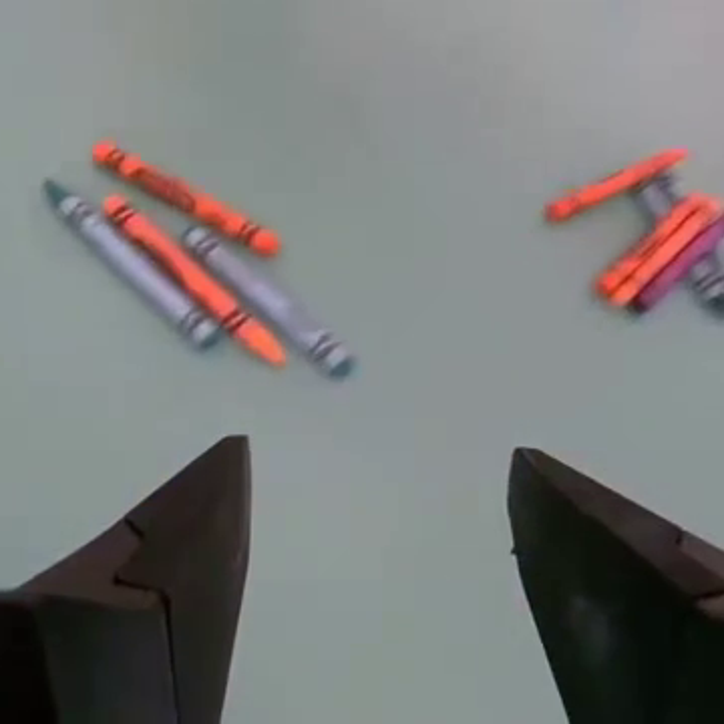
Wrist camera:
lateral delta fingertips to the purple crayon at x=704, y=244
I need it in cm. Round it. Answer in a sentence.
The sideways correction needed to align the end effector with the purple crayon at x=704, y=244 is 17 cm right.
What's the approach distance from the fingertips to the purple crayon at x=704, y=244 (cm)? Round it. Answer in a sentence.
In the gripper's forward direction, the gap from the tips to the purple crayon at x=704, y=244 measures 22 cm.
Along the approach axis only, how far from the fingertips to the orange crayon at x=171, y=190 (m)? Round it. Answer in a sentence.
The forward distance from the fingertips along the approach axis to the orange crayon at x=171, y=190 is 0.17 m.
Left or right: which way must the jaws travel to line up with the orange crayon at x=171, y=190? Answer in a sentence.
To line up with the orange crayon at x=171, y=190, the gripper must shift left.
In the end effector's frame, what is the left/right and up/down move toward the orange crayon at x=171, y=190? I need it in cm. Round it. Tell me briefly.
The gripper should go 7 cm left and 3 cm up.
